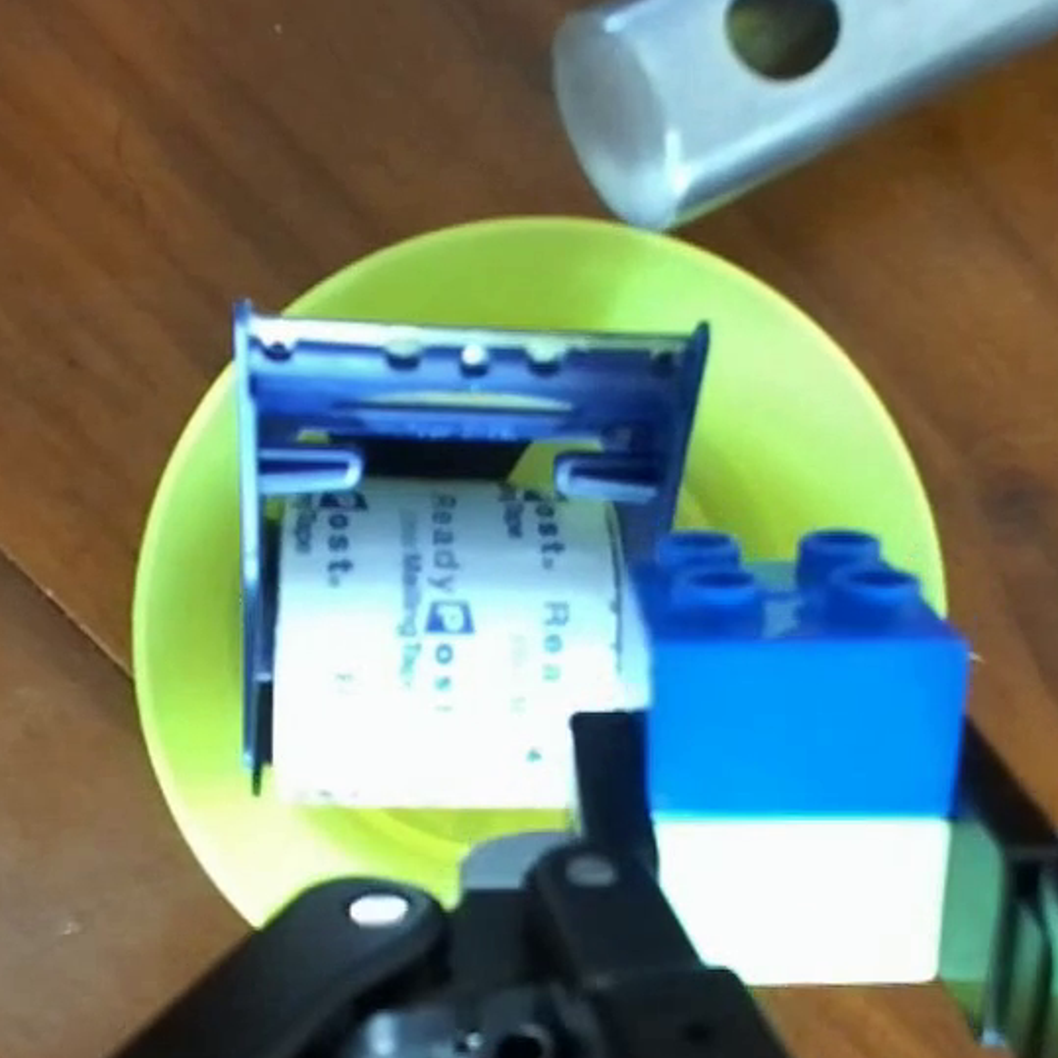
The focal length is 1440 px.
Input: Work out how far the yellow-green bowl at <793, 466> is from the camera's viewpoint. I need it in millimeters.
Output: The yellow-green bowl at <793, 466> sits about 236 millimeters away.
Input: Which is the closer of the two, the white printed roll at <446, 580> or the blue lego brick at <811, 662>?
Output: The blue lego brick, it seems.
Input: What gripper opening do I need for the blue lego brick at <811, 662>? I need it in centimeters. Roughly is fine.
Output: Best guess: 3 centimeters.
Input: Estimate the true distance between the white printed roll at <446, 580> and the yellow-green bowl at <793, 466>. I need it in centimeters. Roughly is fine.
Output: Looks like 7 centimeters.
